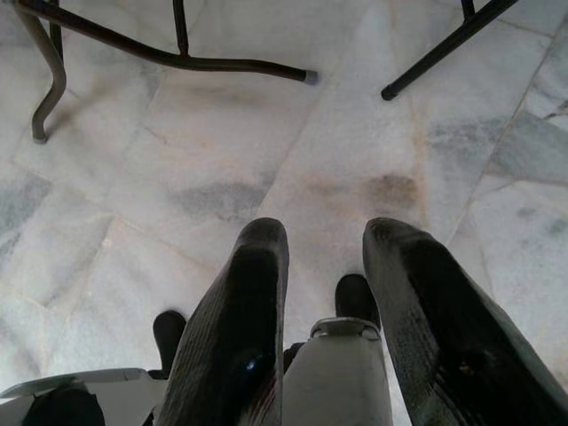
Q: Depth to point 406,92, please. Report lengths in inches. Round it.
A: About 26in.
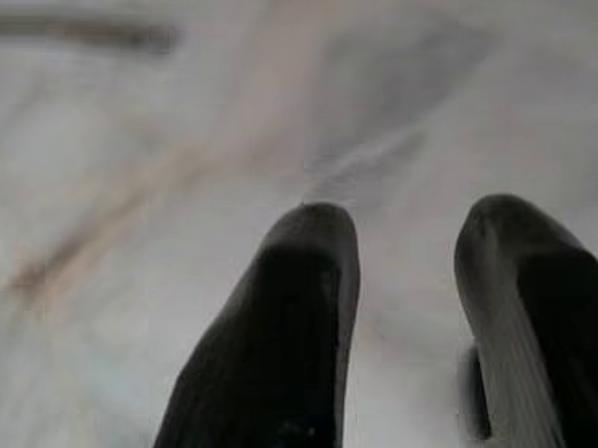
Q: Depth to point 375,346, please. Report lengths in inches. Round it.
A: About 27in.
